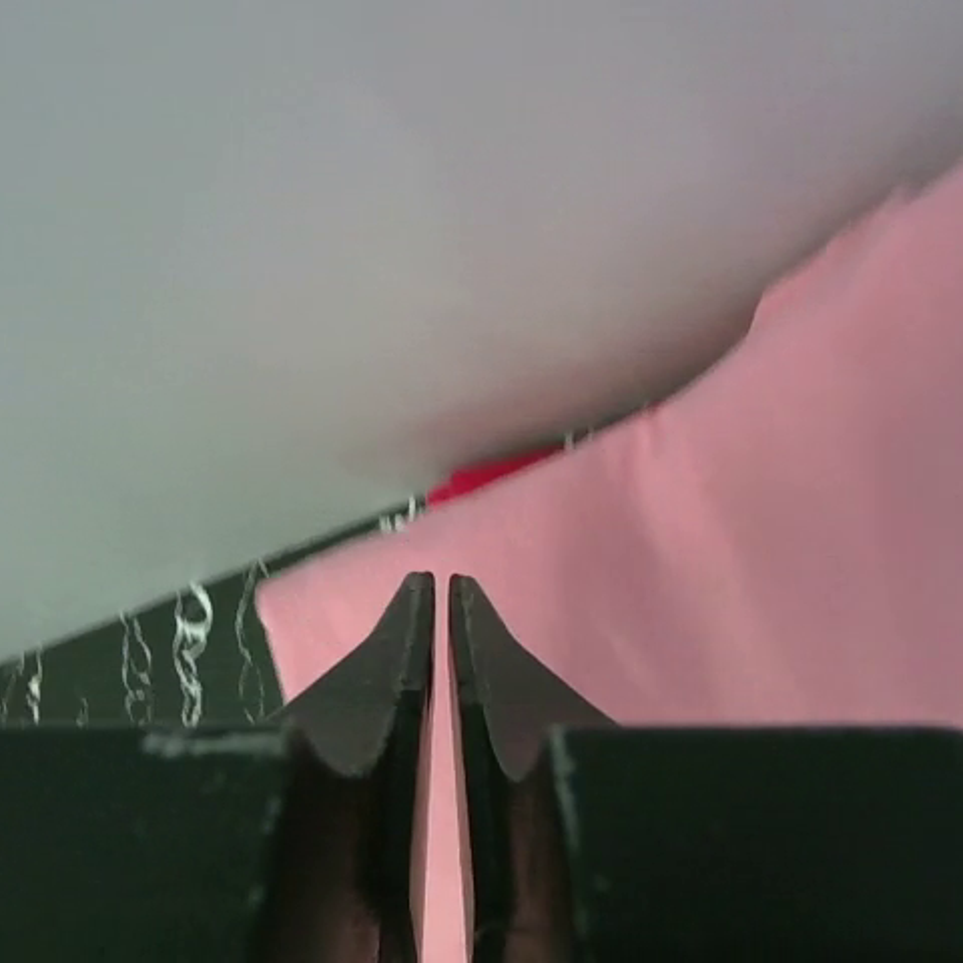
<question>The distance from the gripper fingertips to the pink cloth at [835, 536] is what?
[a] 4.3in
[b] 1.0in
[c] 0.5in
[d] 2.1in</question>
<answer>a</answer>
